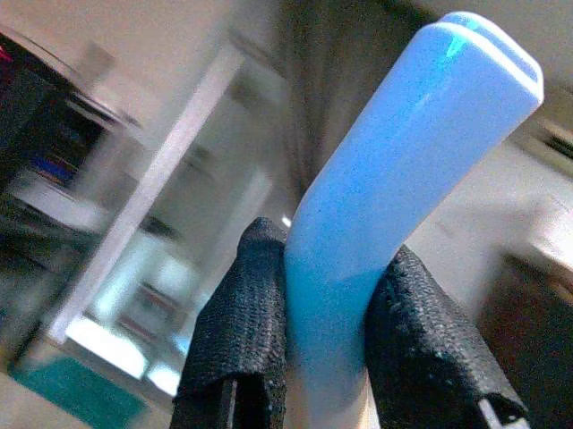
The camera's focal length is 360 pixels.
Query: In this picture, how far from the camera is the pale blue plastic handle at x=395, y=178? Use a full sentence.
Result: From the viewpoint of this photo, the pale blue plastic handle at x=395, y=178 is 6.5 centimetres away.
